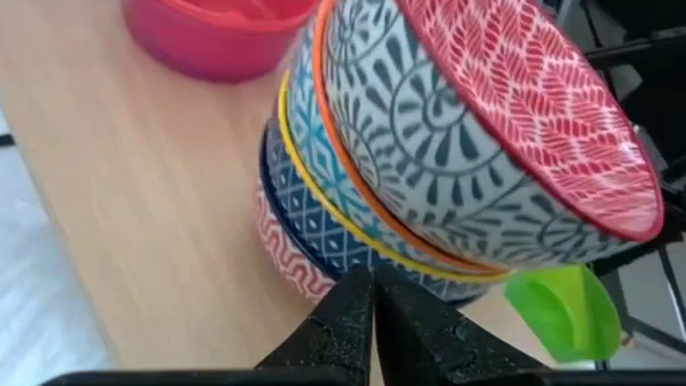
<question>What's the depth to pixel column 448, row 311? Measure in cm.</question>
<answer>7.7</answer>
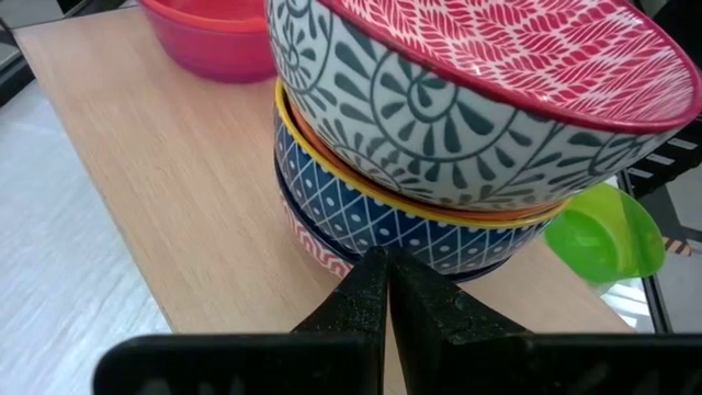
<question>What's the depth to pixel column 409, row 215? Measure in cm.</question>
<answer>10.6</answer>
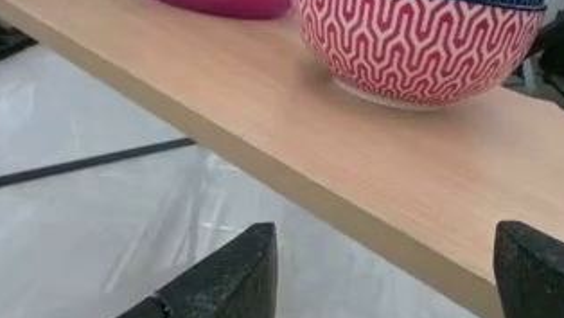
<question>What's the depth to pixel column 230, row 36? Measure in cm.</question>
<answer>31.4</answer>
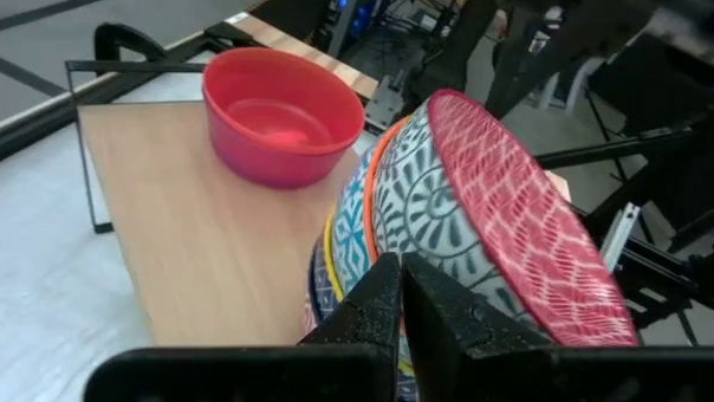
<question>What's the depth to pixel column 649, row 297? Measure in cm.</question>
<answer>68.3</answer>
